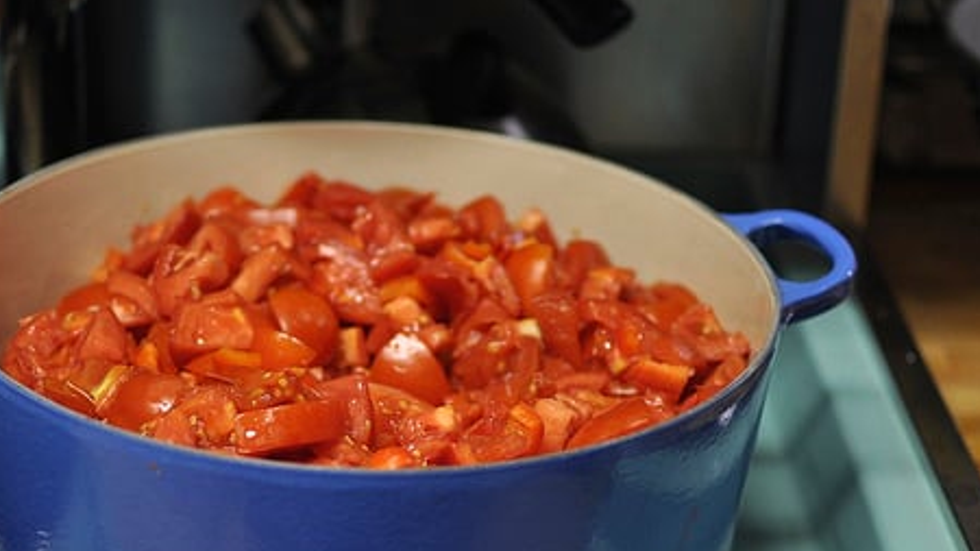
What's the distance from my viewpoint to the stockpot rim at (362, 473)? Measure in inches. ~34.7 inches
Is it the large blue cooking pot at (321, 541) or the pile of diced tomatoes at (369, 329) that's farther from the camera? the pile of diced tomatoes
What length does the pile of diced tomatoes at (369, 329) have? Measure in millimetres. ~286 millimetres
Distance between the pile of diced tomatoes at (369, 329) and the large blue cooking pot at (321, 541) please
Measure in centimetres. ~21.0 centimetres
